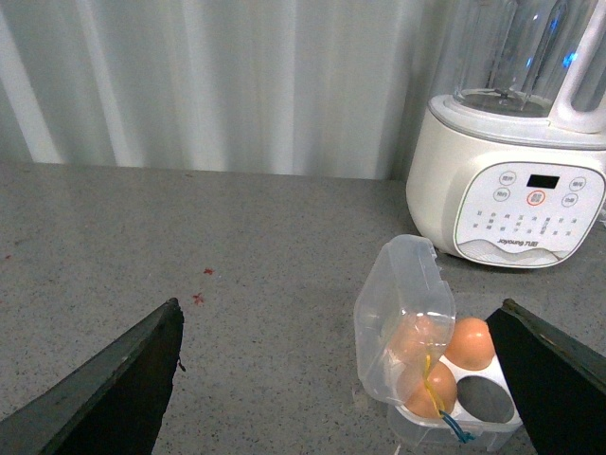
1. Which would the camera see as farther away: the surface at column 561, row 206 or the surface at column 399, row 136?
surface at column 399, row 136
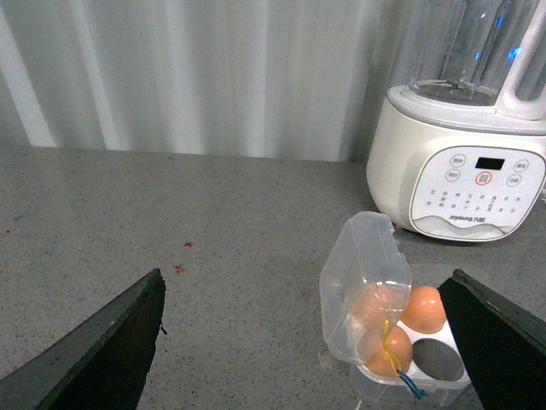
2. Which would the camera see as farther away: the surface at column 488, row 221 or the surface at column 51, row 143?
surface at column 51, row 143
